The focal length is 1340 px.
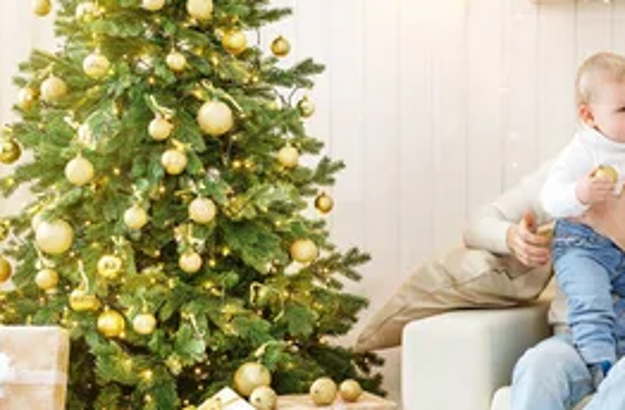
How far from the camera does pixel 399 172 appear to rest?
12.0ft

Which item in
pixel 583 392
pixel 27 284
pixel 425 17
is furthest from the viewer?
pixel 425 17

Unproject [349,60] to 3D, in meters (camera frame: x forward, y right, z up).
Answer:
(3.74, 0.10, 0.40)

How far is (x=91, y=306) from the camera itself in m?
2.84

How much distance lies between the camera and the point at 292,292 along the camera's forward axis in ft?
9.71

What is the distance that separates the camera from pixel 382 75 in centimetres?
370

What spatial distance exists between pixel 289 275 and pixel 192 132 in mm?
376

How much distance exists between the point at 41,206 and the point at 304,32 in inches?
44.2

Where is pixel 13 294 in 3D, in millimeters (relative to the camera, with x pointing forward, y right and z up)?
(3002, -643, -194)

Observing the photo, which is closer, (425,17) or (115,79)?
(115,79)

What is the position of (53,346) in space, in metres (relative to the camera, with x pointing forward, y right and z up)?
(2.74, -0.51, -0.28)

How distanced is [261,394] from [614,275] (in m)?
0.74

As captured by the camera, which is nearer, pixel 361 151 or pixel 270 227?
pixel 270 227

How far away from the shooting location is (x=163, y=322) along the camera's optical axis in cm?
288

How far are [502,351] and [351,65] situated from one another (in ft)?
4.21

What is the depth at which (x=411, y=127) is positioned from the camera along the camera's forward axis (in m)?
3.66

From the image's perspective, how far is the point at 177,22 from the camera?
2930 mm

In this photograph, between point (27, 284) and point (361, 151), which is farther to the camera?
point (361, 151)

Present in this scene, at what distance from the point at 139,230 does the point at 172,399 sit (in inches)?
14.2

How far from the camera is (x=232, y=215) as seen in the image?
9.39 ft

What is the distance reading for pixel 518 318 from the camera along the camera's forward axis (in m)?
2.80

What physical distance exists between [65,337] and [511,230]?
931mm

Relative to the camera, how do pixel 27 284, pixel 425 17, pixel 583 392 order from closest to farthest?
pixel 583 392
pixel 27 284
pixel 425 17
